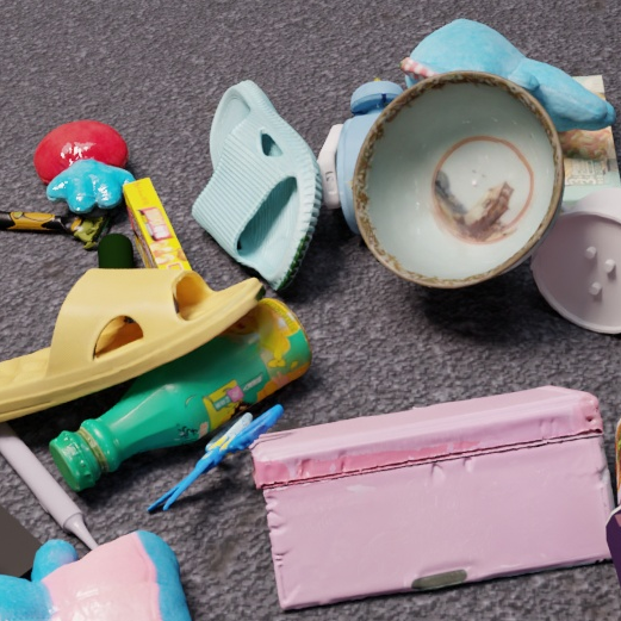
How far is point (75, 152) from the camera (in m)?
1.026
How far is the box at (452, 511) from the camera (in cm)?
75.8
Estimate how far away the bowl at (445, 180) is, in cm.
84.5
